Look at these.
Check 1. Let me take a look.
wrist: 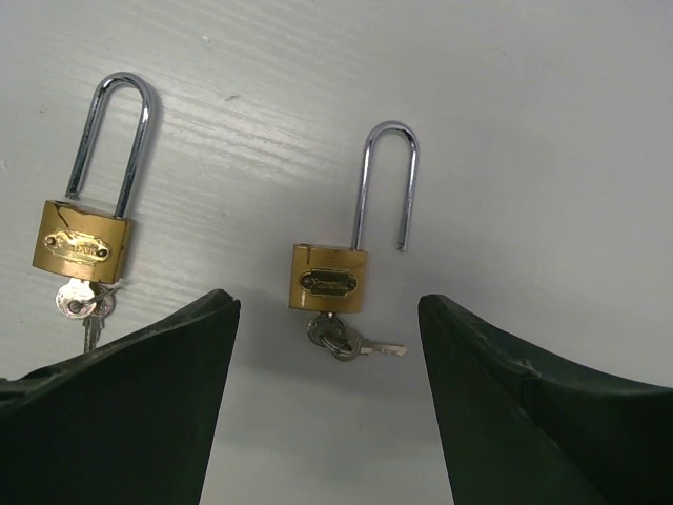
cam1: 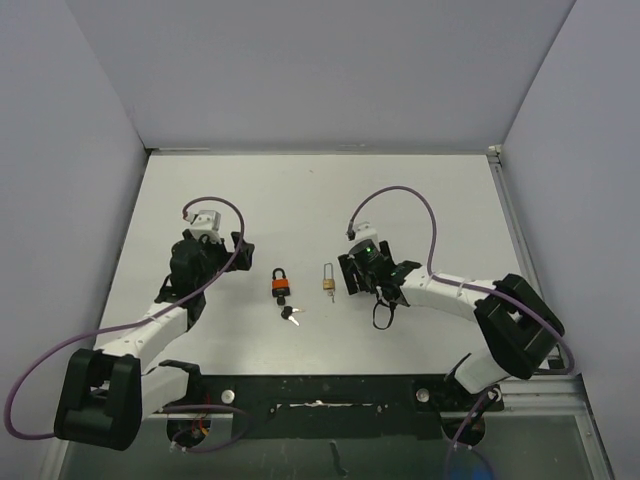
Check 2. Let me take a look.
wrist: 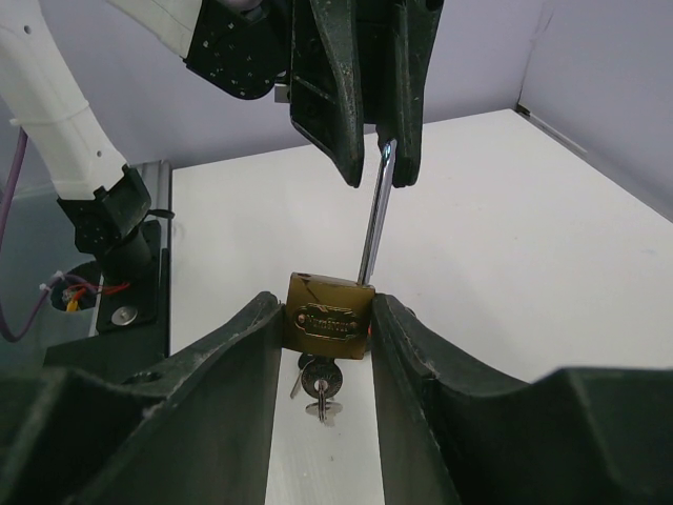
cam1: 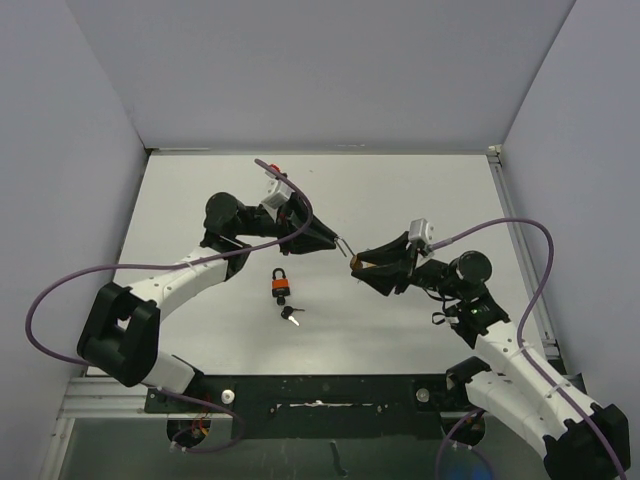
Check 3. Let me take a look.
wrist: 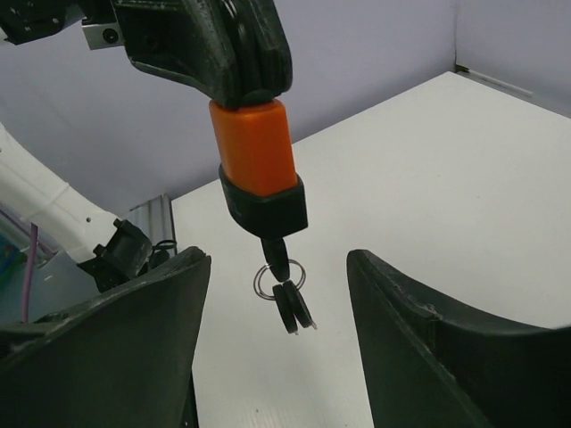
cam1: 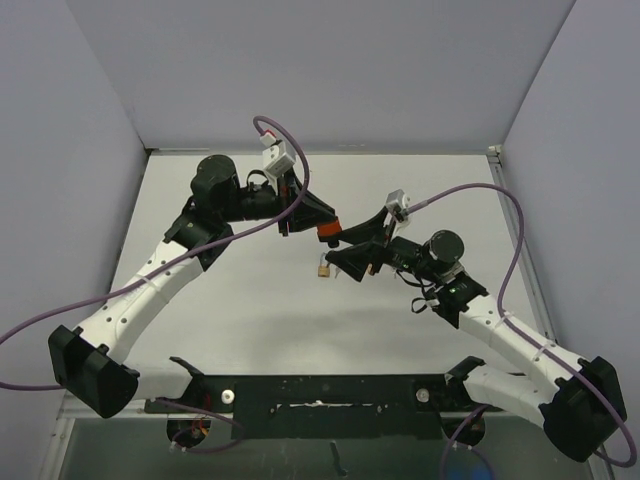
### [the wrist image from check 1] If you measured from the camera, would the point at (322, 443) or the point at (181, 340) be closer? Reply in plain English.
The point at (181, 340).

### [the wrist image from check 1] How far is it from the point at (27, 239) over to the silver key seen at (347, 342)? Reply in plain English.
The distance is about 137 millimeters.

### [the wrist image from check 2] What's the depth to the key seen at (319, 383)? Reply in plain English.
It's about 146 millimeters away.

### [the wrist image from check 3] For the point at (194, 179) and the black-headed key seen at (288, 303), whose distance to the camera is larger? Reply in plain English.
The point at (194, 179) is more distant.

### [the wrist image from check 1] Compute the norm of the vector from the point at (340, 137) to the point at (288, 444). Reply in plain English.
About 138 millimeters.

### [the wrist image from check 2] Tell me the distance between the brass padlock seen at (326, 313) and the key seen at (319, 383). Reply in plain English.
Looks like 26 millimeters.

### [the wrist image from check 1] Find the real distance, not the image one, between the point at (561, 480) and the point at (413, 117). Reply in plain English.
145 millimeters or so.

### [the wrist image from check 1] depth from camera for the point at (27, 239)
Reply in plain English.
It's roughly 164 millimeters from the lens.

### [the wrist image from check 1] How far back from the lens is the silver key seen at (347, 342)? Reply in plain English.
178 millimeters or so.

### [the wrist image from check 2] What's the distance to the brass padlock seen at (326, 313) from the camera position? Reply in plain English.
That's 141 millimeters.

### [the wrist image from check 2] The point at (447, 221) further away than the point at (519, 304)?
yes

